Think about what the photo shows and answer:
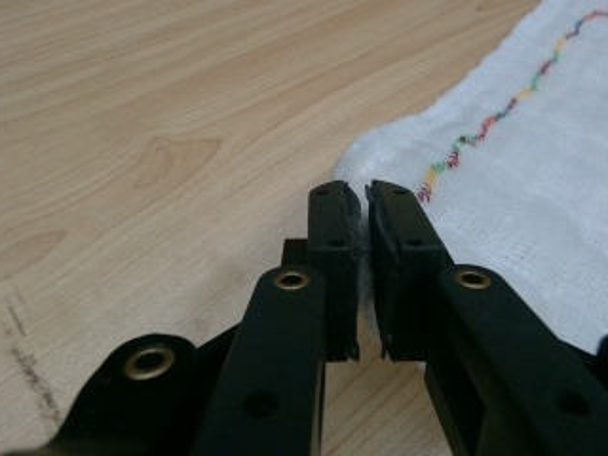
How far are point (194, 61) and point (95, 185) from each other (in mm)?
78

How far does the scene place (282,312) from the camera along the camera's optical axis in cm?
6.9

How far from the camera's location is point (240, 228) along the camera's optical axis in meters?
0.152

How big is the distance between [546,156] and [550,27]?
0.104 metres

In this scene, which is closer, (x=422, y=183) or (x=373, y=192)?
(x=373, y=192)

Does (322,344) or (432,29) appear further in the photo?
(432,29)

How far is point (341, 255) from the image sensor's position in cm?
8.3

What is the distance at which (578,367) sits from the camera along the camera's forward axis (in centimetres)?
5.3

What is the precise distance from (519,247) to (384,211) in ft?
0.276

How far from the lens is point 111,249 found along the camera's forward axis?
146 mm

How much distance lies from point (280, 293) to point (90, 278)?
0.309 feet

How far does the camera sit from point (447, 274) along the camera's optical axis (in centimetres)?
7.6

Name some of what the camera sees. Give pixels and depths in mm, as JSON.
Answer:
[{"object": "white cloth", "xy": [584, 179], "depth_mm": 170}]

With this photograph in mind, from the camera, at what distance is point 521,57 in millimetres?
211

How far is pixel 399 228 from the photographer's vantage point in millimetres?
87

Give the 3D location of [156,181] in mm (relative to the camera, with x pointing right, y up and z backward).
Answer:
(-56, 18, -162)

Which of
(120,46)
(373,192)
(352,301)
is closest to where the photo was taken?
(352,301)

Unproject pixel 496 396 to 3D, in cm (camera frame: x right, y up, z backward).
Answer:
(2.6, -2.3, -5.3)
